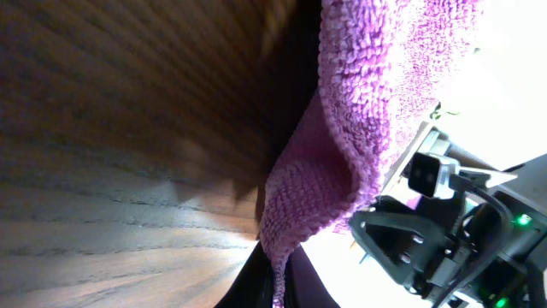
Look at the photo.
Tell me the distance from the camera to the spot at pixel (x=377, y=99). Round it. 9 centimeters
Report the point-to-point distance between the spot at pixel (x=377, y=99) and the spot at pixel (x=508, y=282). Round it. 30 centimeters
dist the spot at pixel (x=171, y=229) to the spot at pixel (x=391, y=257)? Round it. 22 centimeters
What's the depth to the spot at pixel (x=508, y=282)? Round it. 27 centimeters
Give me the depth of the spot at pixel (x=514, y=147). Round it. 101 centimeters
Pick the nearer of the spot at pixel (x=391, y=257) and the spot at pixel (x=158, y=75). the spot at pixel (x=158, y=75)
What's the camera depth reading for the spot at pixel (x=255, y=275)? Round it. 7 centimeters
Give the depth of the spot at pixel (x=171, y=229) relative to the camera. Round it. 10 centimeters
